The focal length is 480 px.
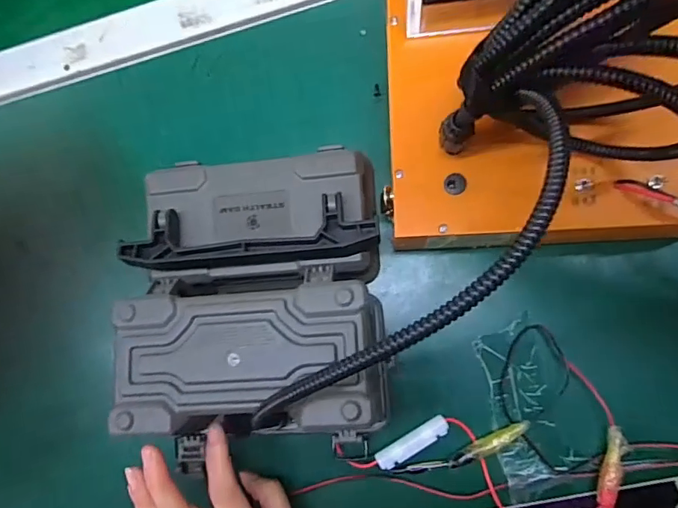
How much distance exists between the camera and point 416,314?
1.157 feet

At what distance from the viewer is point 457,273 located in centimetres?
35.3

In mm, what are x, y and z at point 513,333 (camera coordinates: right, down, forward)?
(126, 59, 345)

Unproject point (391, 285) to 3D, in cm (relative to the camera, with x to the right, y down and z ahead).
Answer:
(3.8, 2.4, 35.6)

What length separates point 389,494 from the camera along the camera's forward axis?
343mm

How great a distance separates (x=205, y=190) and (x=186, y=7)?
6.51 inches

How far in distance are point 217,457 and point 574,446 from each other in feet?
0.809

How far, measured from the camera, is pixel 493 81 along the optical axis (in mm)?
229

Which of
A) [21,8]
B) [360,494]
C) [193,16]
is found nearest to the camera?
[360,494]

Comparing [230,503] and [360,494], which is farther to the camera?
[360,494]

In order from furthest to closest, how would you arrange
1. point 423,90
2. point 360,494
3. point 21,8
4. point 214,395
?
point 21,8, point 360,494, point 423,90, point 214,395

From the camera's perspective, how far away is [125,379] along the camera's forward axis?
276mm

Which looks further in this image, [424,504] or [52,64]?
[52,64]

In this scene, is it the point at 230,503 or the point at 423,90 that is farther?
the point at 423,90

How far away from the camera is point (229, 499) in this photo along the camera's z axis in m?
0.276

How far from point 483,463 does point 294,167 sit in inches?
9.86

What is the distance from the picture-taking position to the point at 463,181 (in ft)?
0.998

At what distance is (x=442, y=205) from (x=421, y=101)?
2.58 inches

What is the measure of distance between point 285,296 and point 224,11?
25.4 cm

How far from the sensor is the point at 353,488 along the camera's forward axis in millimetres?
344

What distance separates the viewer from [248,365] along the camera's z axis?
0.271 m

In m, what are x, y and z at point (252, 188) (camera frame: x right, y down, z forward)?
(-0.063, -0.046, 0.348)

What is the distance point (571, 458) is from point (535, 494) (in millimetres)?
36
